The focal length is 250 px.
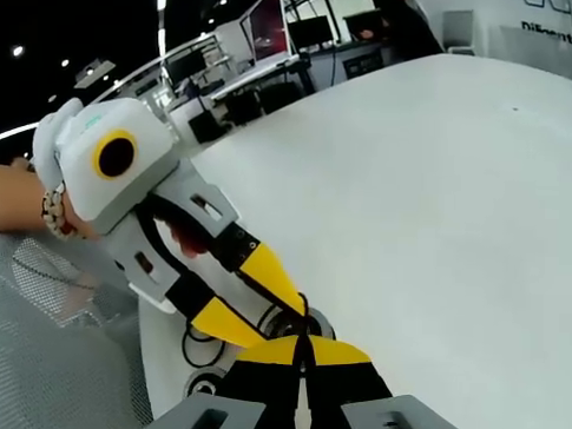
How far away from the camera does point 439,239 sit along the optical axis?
0.523ft

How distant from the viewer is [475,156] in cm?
20.9

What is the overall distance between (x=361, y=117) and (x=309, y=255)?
11.31 inches

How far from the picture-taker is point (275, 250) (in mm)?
215

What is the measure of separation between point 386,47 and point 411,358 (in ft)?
7.52

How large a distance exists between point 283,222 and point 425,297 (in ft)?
0.48

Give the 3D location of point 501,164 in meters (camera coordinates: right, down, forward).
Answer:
(0.226, -0.053, 0.185)

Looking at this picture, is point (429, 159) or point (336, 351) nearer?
point (336, 351)

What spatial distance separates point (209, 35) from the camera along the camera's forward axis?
4.15 meters

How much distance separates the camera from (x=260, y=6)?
596mm

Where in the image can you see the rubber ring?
(302,318)

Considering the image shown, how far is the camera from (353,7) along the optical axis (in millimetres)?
2599

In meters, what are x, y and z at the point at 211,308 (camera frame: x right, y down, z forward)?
(-0.040, 0.050, 0.123)

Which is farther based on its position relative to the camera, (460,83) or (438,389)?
(460,83)

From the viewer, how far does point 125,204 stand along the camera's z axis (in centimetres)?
13.1

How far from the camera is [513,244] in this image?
0.12 meters

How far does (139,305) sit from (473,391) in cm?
28.8

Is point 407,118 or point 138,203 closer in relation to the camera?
point 138,203
